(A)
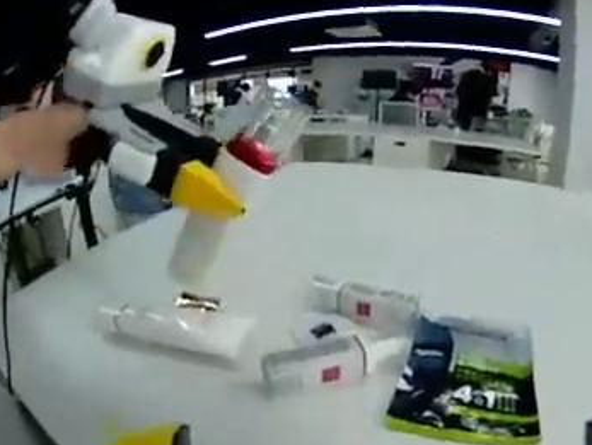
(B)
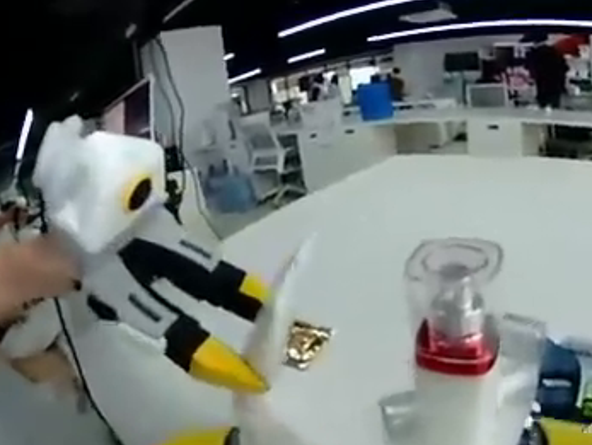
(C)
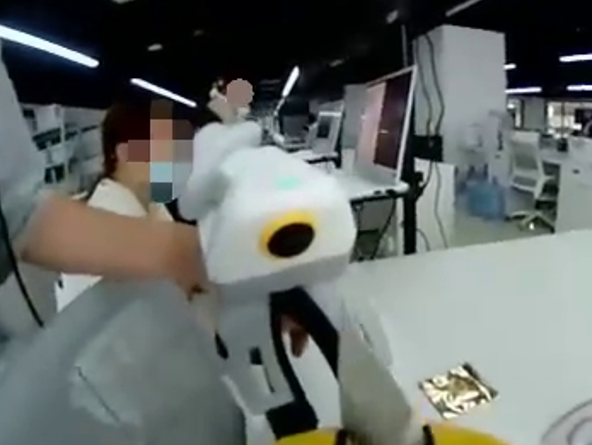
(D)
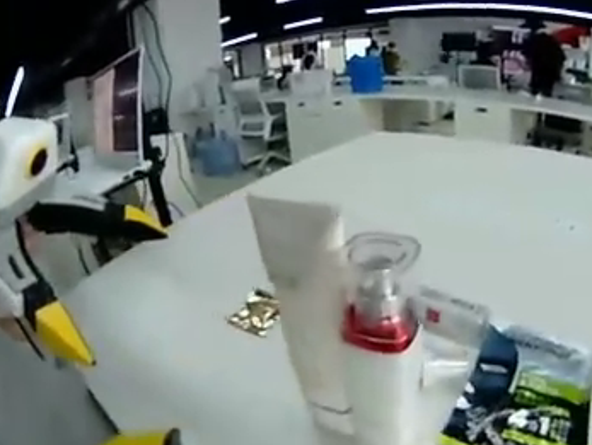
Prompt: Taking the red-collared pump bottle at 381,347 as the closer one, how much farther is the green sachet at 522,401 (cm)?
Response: 5.1 cm.

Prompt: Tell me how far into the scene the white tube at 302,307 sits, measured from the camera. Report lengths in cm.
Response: 20.0 cm.

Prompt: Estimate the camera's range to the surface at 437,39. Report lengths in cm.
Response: 460.9 cm.

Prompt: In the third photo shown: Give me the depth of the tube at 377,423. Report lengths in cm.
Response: 8.9 cm.

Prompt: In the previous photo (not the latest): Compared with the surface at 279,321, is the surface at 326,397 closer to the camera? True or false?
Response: False.

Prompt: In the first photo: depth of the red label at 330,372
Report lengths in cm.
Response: 26.3 cm.

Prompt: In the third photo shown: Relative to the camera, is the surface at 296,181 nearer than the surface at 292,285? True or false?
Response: True.

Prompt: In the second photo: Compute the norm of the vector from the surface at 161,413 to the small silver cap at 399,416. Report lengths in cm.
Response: 24.2 cm.

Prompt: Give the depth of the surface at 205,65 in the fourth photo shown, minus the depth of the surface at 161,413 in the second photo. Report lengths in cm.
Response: 401.6 cm.

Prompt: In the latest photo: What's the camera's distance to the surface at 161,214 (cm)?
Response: 91.4 cm.

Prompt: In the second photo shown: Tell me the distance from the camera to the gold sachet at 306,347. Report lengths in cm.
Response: 36.4 cm.

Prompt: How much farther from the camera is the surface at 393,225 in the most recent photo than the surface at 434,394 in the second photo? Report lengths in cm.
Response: 41.3 cm.

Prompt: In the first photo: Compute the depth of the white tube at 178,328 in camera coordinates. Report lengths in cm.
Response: 33.2 cm.

